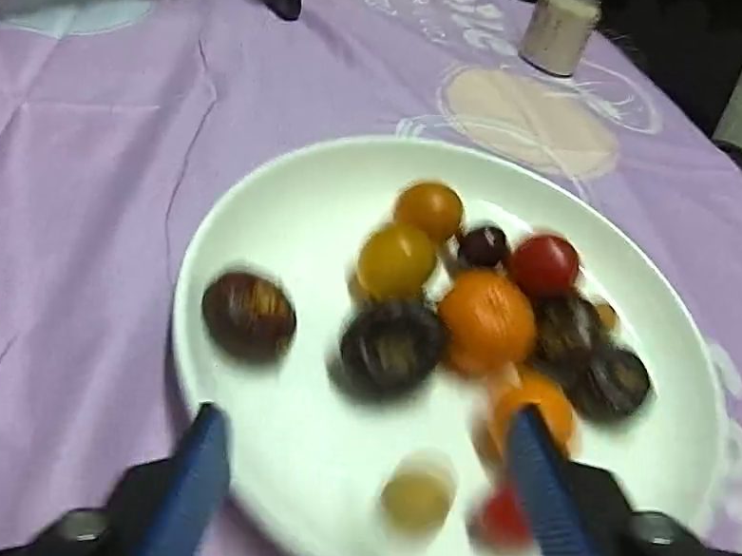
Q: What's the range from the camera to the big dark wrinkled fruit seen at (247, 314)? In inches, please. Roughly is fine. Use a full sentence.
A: The camera sees the big dark wrinkled fruit seen at (247, 314) at a depth of 9 in.
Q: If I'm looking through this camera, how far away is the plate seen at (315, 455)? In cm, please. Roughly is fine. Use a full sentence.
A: From the viewpoint of this photo, the plate seen at (315, 455) is 21 cm away.
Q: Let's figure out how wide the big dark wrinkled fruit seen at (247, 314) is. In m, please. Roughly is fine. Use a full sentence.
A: The big dark wrinkled fruit seen at (247, 314) is approximately 0.04 m in width.
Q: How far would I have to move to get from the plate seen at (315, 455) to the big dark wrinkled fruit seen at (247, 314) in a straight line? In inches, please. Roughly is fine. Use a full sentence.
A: From the plate seen at (315, 455) to the big dark wrinkled fruit seen at (247, 314) it is 2 in.
